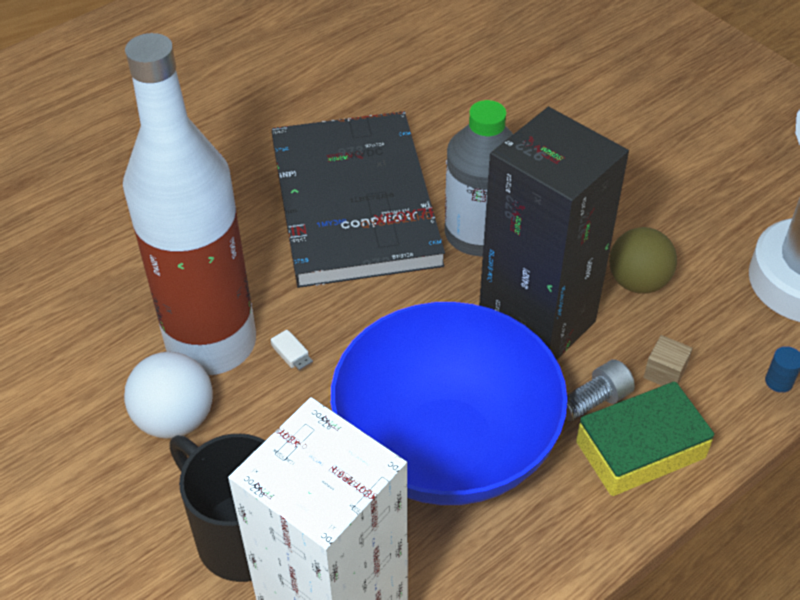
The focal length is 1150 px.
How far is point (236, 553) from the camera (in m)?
0.79
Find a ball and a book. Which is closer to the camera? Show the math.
Ball: at (168, 395), depth ≈ 85.8 cm
Book: at (355, 200), depth ≈ 104.7 cm
Depths: 85.8 < 104.7
Closer: ball
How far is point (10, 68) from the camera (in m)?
1.20
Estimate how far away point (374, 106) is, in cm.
115.9
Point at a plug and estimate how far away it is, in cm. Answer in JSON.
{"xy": [291, 351], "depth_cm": 94.7}
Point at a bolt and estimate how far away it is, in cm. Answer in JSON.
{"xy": [600, 389], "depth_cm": 90.4}
